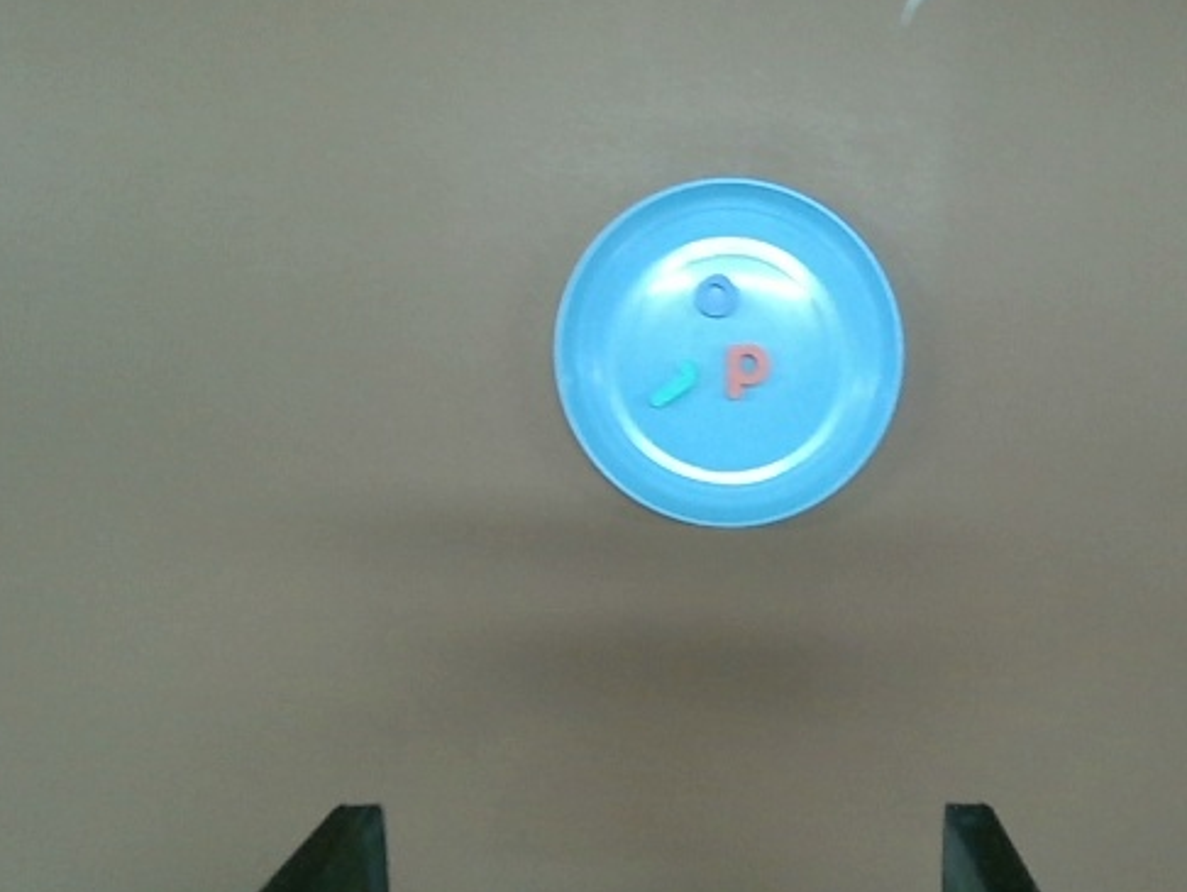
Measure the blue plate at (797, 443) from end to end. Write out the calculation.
Physical size ≈ 19.8 cm
Opposite edges: (605, 230), (852, 477)
Size in the image = sqrt((852 - 605)^2 + (477 - 230)^2) = 349 px
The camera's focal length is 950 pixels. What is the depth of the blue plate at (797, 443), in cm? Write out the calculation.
Distance = focal length * physical size / size in the image = 950 * 19.8 / 349 = 53.9 cm
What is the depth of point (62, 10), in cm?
52.1
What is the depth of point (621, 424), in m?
0.553
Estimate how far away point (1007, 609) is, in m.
0.587
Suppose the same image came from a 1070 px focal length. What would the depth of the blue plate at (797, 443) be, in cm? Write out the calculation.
Distance = focal length * physical size / size in the image = 1070 * 19.8 / 349 = 60.7 cm
